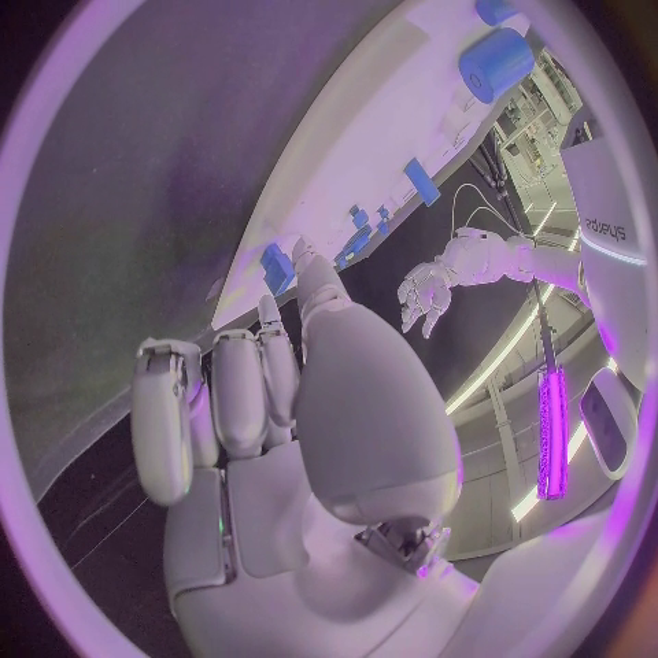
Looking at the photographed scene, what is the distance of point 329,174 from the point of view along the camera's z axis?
0.08m

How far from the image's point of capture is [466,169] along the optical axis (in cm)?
55.2

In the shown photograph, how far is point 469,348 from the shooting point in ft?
3.41

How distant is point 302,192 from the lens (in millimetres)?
80

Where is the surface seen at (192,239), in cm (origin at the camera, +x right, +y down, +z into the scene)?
(-6.2, -3.5, 7.2)

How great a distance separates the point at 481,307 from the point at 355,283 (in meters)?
0.91

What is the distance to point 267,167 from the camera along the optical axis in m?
0.07

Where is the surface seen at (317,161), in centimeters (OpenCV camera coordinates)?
(-0.2, -6.1, 7.0)

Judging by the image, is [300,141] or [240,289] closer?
[300,141]

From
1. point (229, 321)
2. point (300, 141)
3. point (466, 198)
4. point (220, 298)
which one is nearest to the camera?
point (300, 141)

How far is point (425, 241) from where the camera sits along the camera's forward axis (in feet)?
2.40

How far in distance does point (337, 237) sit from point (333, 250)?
0.04 m

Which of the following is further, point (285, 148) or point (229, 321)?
point (229, 321)

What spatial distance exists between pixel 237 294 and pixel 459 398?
261.7cm

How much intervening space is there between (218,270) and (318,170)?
81 mm

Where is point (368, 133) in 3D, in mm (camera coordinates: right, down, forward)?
(22, -76, 69)

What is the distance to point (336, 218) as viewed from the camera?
0.14 metres

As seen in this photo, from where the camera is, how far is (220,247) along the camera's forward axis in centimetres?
9.3

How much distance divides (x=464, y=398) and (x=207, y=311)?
2661 mm

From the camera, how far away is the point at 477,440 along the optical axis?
1.95m

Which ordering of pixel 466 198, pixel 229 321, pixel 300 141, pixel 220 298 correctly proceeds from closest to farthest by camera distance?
1. pixel 300 141
2. pixel 220 298
3. pixel 229 321
4. pixel 466 198

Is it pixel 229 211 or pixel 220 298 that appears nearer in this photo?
pixel 229 211

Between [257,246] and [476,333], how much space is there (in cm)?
142.1
